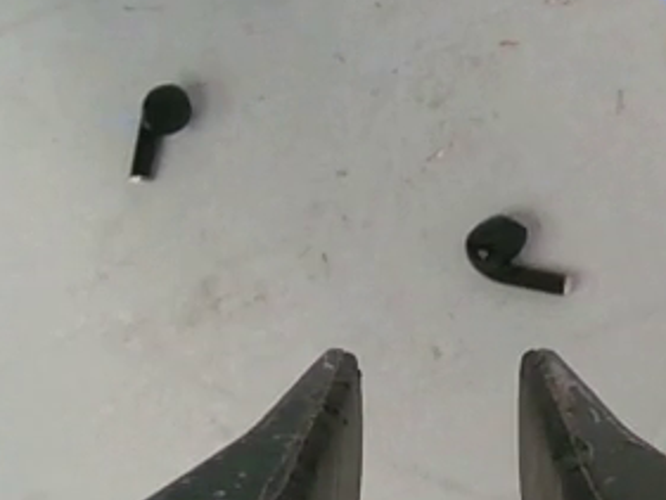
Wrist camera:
The 3D distance between the spot at 351,20 and the spot at 404,143 comes to 4.2 centimetres.
The distance between the lens and the spot at 520,67 is 29.7 centimetres.
Measured from the camera, the spot at 392,3 is 31.0 centimetres away.
The estimated depth of the spot at 584,183 from the camera is 28.8 centimetres.
The spot at 404,143 sits 30.4 centimetres from the camera.
The depth of the spot at 34,406 is 32.7 centimetres.
A string stretched from the spot at 297,285 to the spot at 520,67 would measure 9.2 centimetres.
Looking through the camera, the spot at 297,285 is about 30.8 centimetres away.
